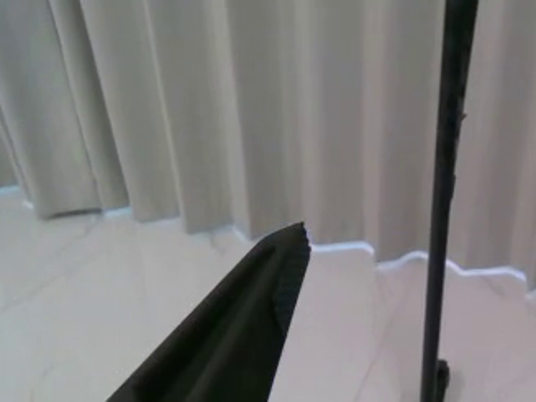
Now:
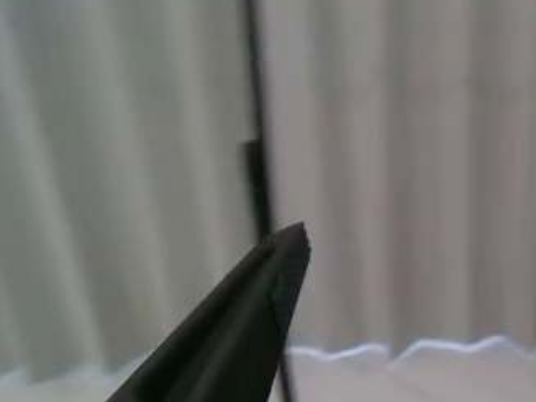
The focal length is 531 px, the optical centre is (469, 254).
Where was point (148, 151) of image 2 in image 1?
[325, 16]
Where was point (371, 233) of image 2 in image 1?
out of view
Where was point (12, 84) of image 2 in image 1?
out of view
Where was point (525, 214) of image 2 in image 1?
out of view
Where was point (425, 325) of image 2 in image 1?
out of view
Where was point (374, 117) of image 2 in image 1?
out of view
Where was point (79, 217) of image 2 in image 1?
[251, 77]
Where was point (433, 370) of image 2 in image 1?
out of view
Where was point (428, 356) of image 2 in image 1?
out of view
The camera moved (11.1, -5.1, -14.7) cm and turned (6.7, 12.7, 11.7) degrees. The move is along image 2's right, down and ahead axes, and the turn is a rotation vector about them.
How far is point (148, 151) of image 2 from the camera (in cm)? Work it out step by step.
Match in image 1: (325, 16)
Lens distortion: small
Without the rotation = (325, 16) rotated by (-6.7, -12.7, -11.7) degrees = (155, 115)
Disparity in y = 115 - 151 = -36 px
Pixels from centre = 115 - 254 = -139 px
Depth = (focal length × move down - pixels from centre × move ahead) / disparity = (531 × (-5.1) - (-139) × (-14.7)) / (-36) = (-2708.1 - 2043.3) / (-36) = -4751.4 / (-36) = 132.0 cm
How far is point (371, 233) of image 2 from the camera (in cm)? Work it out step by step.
Match in image 1: out of view, so can't triangulate
Depth ≈ 145.5 cm
